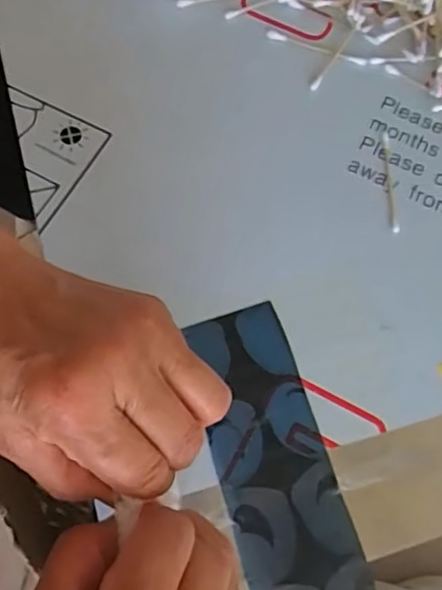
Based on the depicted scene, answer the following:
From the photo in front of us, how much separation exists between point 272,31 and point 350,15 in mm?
57

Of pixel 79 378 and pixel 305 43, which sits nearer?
pixel 79 378

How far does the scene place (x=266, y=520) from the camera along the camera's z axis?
1.075 feet

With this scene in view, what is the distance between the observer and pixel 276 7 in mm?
438

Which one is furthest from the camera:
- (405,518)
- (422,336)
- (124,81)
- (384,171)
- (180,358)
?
(124,81)

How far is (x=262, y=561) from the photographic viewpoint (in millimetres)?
321

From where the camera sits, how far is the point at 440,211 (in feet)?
1.279

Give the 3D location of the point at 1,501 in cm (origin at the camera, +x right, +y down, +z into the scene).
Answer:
(-21.2, 19.9, 60.5)

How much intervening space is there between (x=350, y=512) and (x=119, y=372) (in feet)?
0.569

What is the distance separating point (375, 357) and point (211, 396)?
0.476 ft

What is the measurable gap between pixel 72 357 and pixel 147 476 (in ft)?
0.170

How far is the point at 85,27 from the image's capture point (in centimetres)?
46.6

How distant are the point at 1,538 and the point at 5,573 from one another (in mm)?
38

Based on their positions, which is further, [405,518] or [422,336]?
[422,336]

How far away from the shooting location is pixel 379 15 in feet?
1.435

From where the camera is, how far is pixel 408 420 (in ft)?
1.140

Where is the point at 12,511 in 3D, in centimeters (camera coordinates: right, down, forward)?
(-19.9, 20.7, 59.8)

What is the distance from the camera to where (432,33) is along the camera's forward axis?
42.6cm

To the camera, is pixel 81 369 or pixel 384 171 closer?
pixel 81 369

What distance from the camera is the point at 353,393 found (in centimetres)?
35.0

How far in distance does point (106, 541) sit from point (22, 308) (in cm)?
9.7

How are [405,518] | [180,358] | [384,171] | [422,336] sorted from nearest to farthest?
[180,358] → [405,518] → [422,336] → [384,171]

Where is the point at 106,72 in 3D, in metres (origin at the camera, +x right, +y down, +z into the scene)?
(-0.086, -0.167, 0.455)
